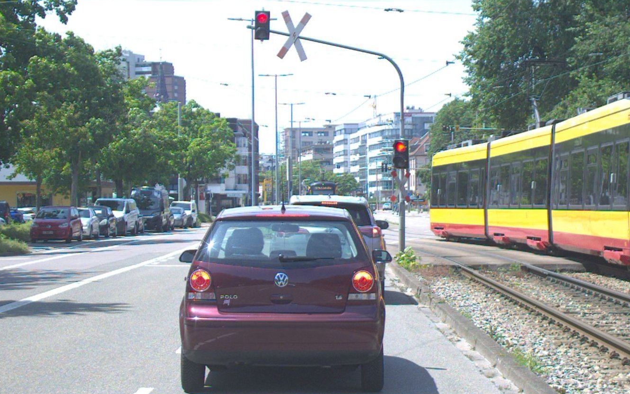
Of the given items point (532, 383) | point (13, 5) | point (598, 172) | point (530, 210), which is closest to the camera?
point (532, 383)

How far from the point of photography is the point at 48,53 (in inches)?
2482

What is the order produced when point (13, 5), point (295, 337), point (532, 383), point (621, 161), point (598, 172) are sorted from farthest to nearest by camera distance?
point (13, 5) → point (598, 172) → point (621, 161) → point (532, 383) → point (295, 337)

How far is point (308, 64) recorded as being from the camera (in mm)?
41847

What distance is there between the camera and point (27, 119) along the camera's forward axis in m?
61.9

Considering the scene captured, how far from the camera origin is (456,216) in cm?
5915

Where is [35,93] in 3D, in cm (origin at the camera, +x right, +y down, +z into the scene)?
(-1021, -377, 5938)

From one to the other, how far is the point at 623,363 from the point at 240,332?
497 cm

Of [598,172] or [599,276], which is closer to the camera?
[599,276]

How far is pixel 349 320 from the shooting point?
12.1 metres

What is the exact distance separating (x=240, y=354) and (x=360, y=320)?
937 mm

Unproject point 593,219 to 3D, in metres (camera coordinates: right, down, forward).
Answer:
(6.05, 0.48, 35.21)

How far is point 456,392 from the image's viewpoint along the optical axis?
42.3ft

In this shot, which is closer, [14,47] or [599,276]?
[599,276]

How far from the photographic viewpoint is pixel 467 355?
16204 millimetres

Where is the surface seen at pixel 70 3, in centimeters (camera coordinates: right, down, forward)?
(-956, -754, 6356)

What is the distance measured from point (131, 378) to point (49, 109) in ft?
161

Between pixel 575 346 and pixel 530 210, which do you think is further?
pixel 530 210

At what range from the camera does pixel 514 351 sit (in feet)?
50.8

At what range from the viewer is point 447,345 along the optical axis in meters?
17.3

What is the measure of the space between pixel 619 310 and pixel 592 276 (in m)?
10.0

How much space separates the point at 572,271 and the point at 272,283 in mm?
23035

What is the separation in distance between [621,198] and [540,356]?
17.0 metres
